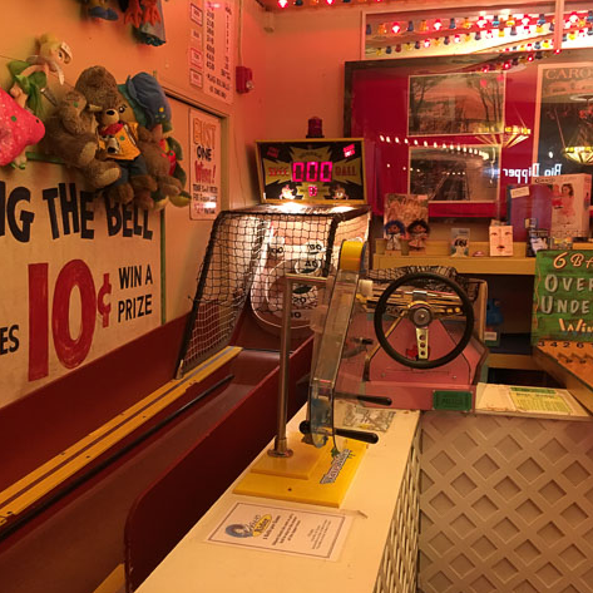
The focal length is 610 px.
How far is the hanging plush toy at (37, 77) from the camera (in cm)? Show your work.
Edges: (64, 42), (17, 102)
Real size: about 24.6 cm
Size in pixels = sqrt((64 - 17)^2 + (102 - 42)^2) = 76 px
Distance from the camera = focal length * real size / size in pixels = 610 * 24.6 / 76 = 197.4 cm
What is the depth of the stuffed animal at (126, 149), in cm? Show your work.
Edges: (115, 105), (143, 207)
Real size: about 40.6 cm
Size in pixels = sqrt((143 - 115)^2 + (207 - 105)^2) = 106 px
Distance from the camera = focal length * real size / size in pixels = 610 * 40.6 / 106 = 233.6 cm
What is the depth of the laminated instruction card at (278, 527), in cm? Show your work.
Edges: (219, 523), (345, 538)
Real size: about 23.8 cm
Size in pixels = sqrt((345 - 219)^2 + (538 - 523)^2) = 127 px
Distance from the camera = focal length * real size / size in pixels = 610 * 23.8 / 127 = 114.3 cm
